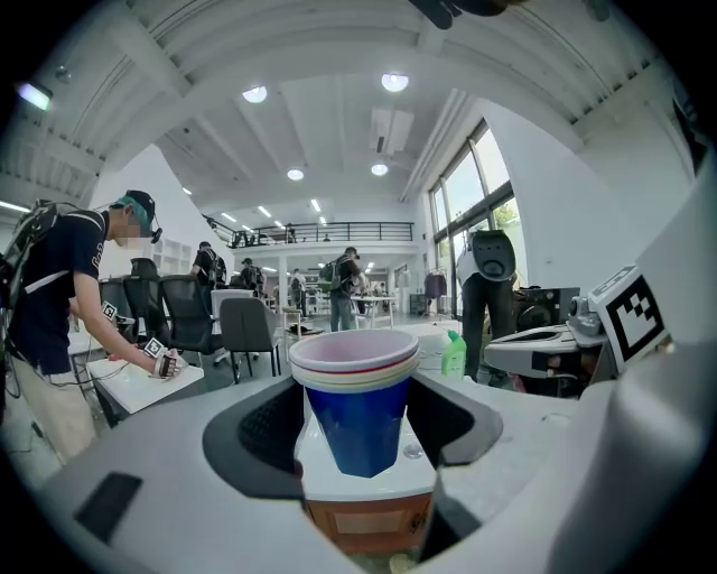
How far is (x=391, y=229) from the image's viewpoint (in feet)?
20.846

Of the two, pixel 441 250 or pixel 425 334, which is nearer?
pixel 425 334

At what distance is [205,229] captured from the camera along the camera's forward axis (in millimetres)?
3292

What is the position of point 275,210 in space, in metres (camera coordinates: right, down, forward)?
(-3.469, -3.308, 6.389)

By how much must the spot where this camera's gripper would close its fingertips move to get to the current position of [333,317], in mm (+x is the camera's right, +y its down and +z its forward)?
(-403, 438, 2653)

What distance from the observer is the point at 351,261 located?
2541 mm

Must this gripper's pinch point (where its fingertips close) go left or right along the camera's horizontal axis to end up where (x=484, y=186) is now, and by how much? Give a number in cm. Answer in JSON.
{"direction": "right", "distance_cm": 265.4}

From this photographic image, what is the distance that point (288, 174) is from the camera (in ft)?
15.946

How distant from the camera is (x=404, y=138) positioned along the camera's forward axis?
11.946 feet

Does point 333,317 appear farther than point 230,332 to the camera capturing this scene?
Yes

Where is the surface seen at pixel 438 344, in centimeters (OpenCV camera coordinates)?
(129.3, 89.9, 246.6)

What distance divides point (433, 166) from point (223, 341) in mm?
5977

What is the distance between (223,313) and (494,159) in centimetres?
482.7

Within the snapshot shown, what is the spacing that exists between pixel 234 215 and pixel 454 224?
8.652 metres

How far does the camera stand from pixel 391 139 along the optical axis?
3705mm

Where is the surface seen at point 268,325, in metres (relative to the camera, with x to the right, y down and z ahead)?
(-0.639, 0.270, 1.124)

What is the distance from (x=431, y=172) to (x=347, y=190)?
3201mm

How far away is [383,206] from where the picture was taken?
6.359 metres

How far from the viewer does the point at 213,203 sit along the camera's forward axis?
5.776 metres

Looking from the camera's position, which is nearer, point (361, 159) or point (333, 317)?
point (333, 317)

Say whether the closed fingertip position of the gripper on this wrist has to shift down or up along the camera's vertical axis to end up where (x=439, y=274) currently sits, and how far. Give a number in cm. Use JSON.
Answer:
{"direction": "up", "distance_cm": 47.1}

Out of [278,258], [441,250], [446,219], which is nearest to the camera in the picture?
[446,219]

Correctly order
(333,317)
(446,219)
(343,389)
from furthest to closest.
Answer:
1. (446,219)
2. (333,317)
3. (343,389)

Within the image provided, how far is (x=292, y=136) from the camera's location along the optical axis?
14.135ft

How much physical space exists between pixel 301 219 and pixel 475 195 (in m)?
6.109

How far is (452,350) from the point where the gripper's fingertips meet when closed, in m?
0.543

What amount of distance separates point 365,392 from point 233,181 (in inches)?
357.27
